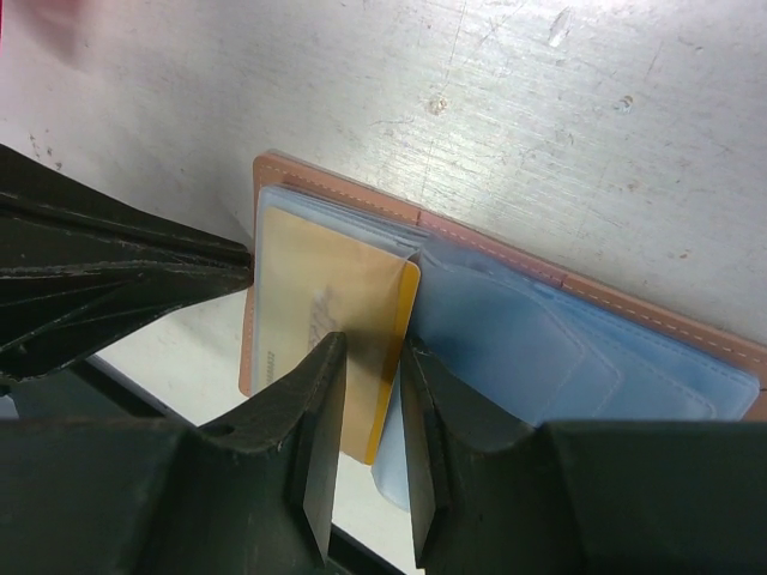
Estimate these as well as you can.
Should the operator aim the camera further left or right to frame the wallet at pixel (549, 342) in the middle?
right

If something is placed just left of the wallet at pixel (549, 342) in the picture, is it on the side of the wallet at pixel (549, 342) that faces the card at pixel (326, 282)?
yes

